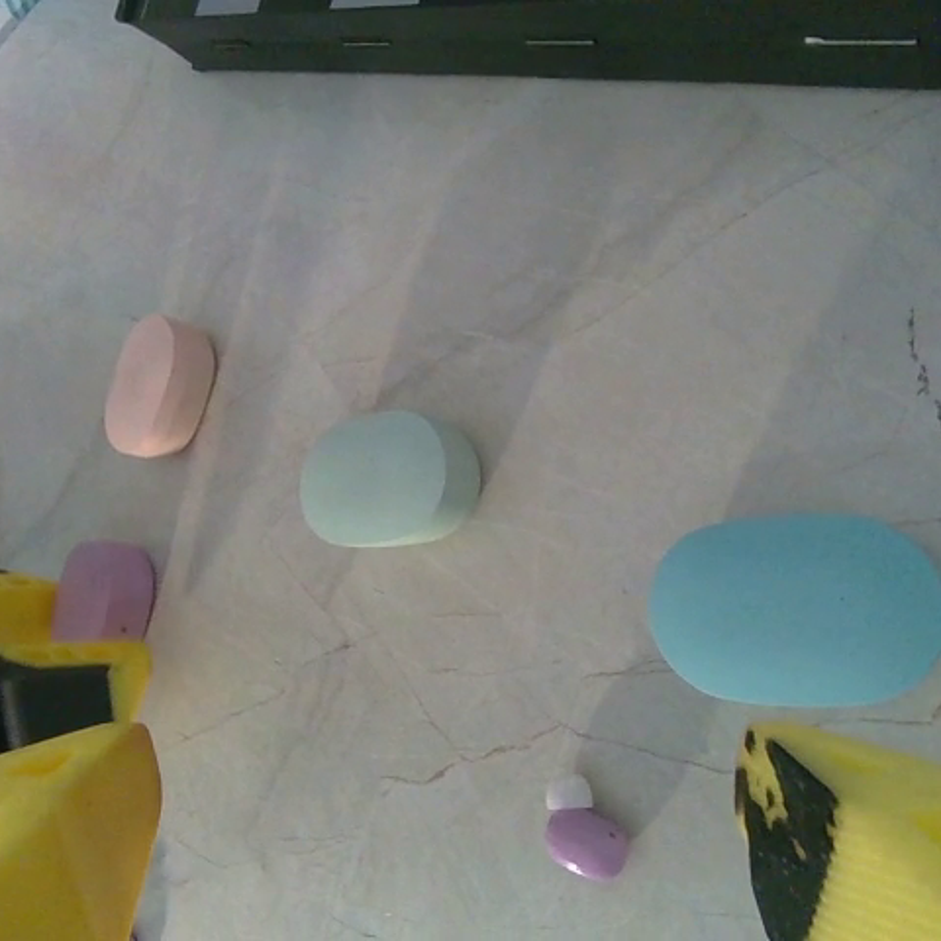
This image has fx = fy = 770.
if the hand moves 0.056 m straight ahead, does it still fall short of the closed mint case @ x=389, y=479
yep
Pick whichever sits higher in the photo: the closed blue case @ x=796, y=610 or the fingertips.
the closed blue case @ x=796, y=610
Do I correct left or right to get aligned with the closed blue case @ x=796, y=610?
right
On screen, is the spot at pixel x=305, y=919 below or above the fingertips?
below
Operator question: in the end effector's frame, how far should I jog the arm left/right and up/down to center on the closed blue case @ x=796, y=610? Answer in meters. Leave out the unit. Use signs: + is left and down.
[-0.074, 0.024]
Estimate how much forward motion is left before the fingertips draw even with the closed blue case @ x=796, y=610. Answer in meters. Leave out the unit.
0.064
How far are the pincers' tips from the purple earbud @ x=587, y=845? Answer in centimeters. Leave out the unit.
12.3
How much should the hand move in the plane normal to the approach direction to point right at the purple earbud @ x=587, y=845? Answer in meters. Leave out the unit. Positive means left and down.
[-0.037, 0.098]
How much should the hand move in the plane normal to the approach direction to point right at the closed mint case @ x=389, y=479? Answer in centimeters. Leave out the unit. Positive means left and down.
[1.5, 3.1]
